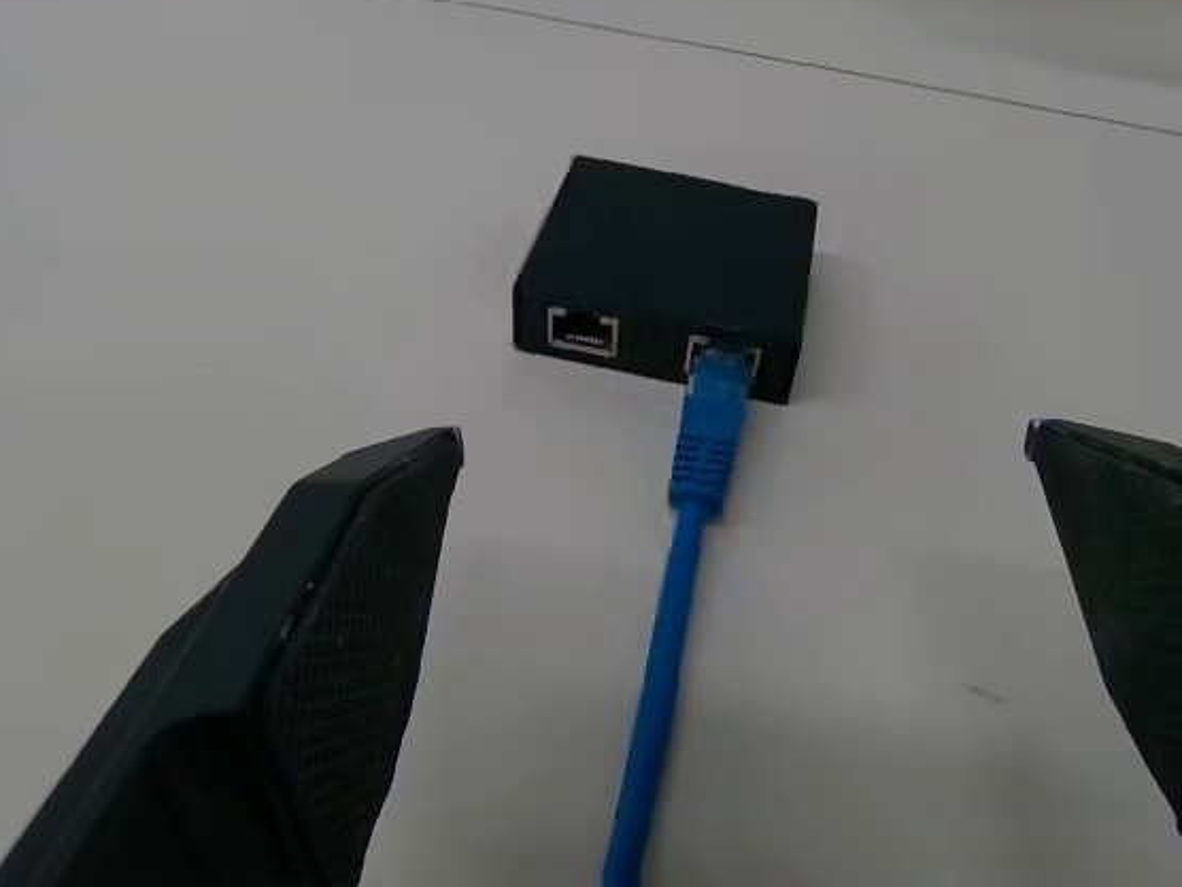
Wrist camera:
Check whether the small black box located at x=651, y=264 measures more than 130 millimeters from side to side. No
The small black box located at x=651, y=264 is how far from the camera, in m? 0.164 meters
